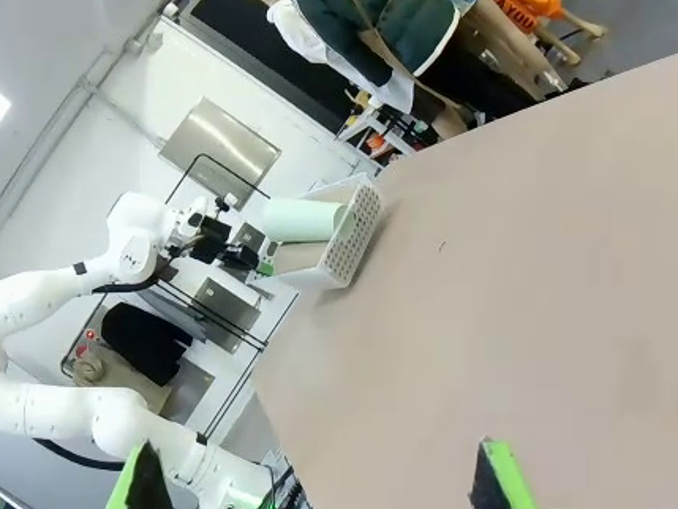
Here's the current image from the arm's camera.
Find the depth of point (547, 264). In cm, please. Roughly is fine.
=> Somewhere near 51 cm.
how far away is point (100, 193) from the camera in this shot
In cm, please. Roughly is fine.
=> Estimated at 417 cm.
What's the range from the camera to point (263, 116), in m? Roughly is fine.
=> It's 4.50 m away.
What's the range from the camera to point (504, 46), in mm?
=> Point (504, 46) sits about 2422 mm away.
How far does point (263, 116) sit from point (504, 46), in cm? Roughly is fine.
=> Best guess: 248 cm.
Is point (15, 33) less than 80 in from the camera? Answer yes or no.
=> No
